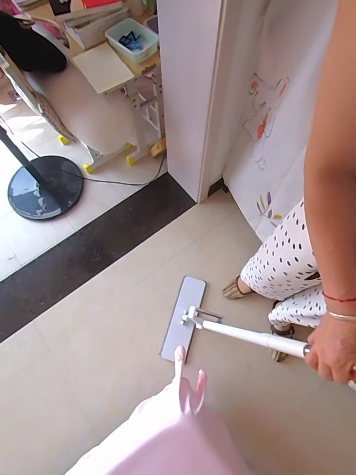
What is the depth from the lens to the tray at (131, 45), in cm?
96.4
